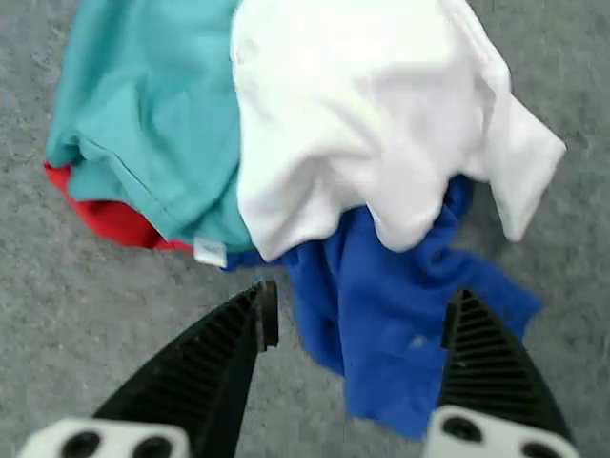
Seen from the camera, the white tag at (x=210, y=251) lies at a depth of 23 cm.
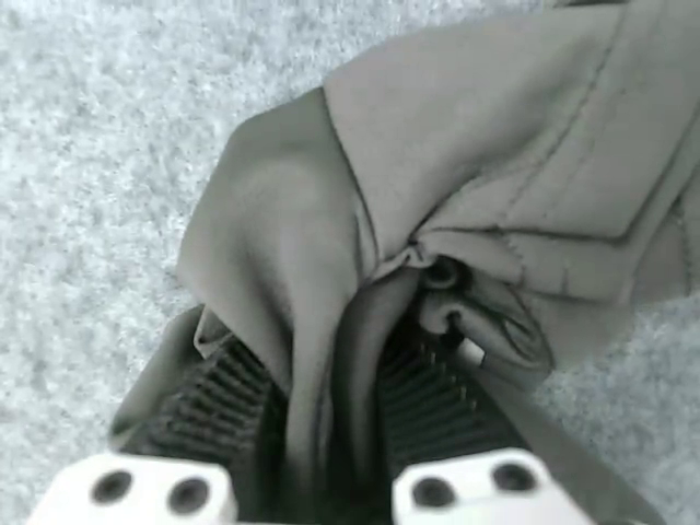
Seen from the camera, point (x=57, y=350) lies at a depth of 14 cm.
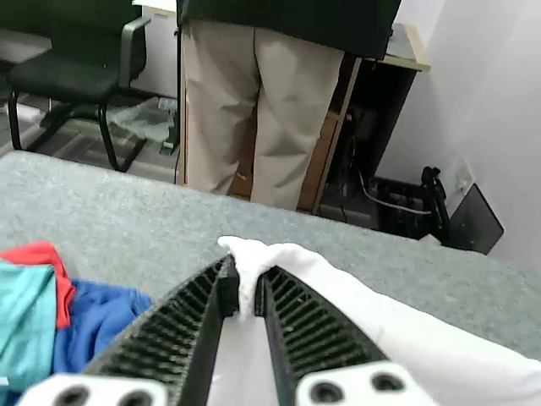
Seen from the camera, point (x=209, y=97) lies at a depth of 82 cm.
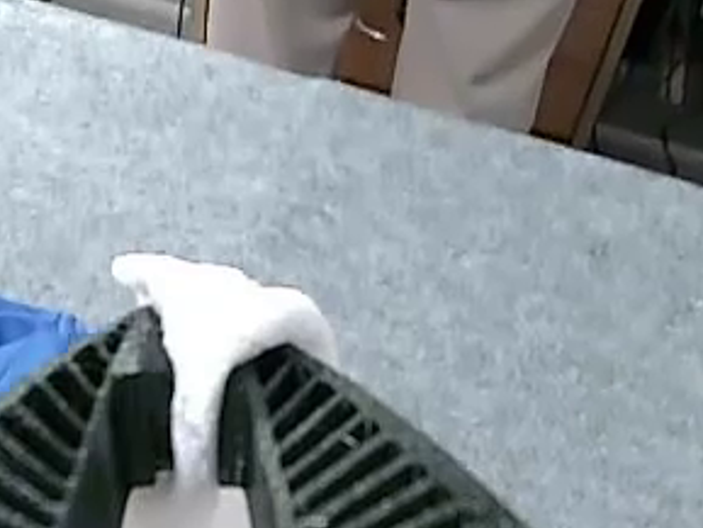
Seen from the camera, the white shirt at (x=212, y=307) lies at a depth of 13 cm.
